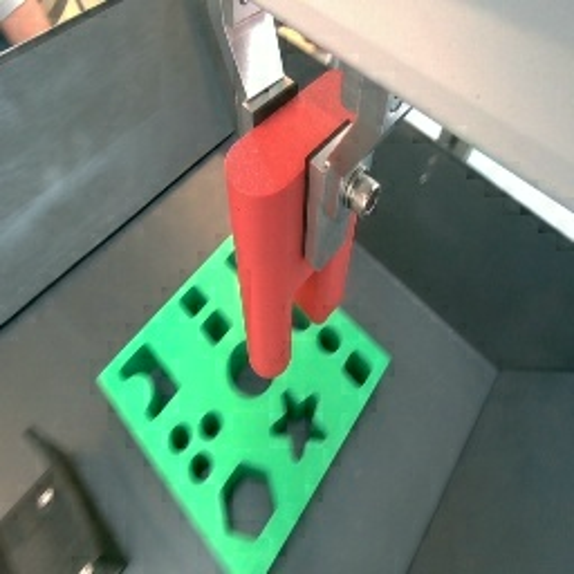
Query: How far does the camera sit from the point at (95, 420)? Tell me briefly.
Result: Roughly 0.403 m from the viewpoint.
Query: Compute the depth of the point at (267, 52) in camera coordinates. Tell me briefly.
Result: The depth is 0.125 m.
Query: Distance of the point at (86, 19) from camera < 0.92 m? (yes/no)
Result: Yes
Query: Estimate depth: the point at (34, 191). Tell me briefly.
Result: The camera is 0.461 m from the point at (34, 191).
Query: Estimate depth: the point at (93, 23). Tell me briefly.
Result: Roughly 0.491 m from the viewpoint.
